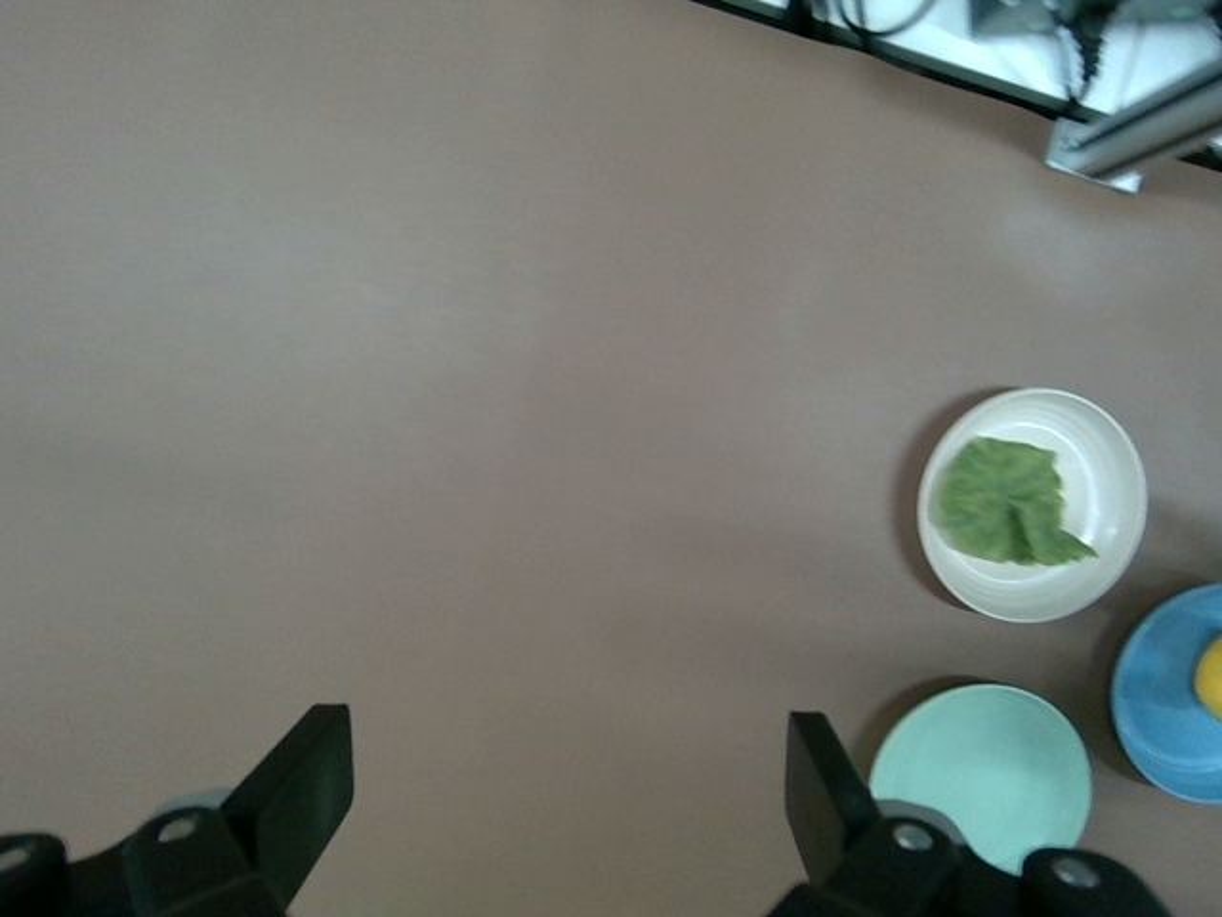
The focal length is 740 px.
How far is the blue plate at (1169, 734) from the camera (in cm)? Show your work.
Actual size ≈ 16.8 cm
Opposite edges: (1166, 602), (1166, 789)
Apparent size = 789 - 602 = 187 px
Depth = focal length * actual size / apparent size = 740 * 16.8 / 187 = 66.5 cm
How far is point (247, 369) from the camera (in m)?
0.59
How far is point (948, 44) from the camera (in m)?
0.61
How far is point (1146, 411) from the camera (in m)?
0.64
